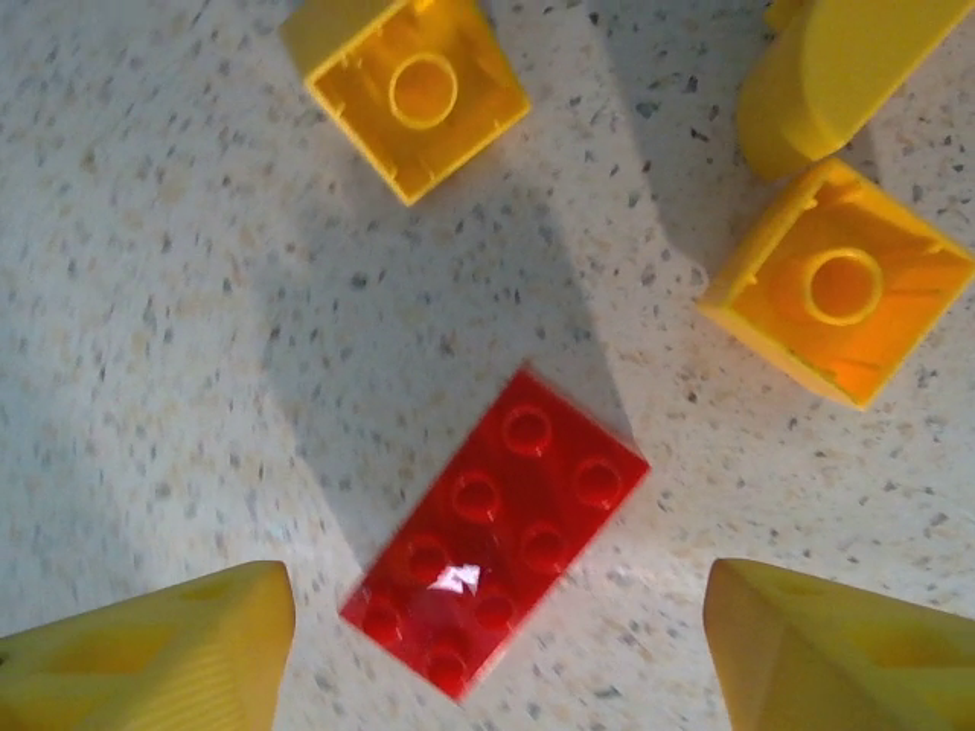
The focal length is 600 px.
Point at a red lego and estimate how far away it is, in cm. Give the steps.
Pixel: (495, 527)
Edge pixels: (402, 660), (586, 416)
Apparent size = √((586 - 402)² + (660 - 416)²) = 306 px
True size ≈ 6.2 cm
Distance from the camera = focal length × true size / apparent size = 600 × 6.2 / 306 = 12.2 cm
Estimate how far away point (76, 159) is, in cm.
13.5
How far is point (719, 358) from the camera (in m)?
0.127
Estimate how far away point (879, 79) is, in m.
0.089
